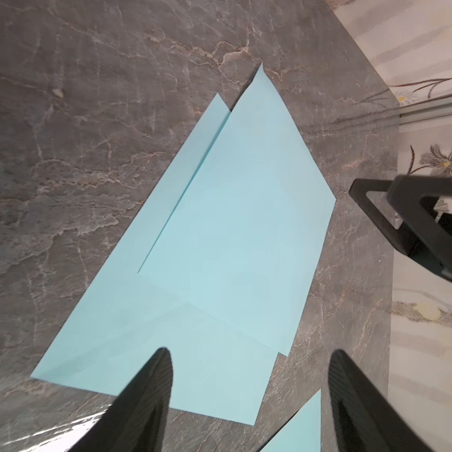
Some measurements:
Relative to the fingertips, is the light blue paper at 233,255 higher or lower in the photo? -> higher
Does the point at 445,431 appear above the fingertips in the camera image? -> no
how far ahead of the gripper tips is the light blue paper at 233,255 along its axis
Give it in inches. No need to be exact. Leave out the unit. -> 4
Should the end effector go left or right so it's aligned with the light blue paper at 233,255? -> left
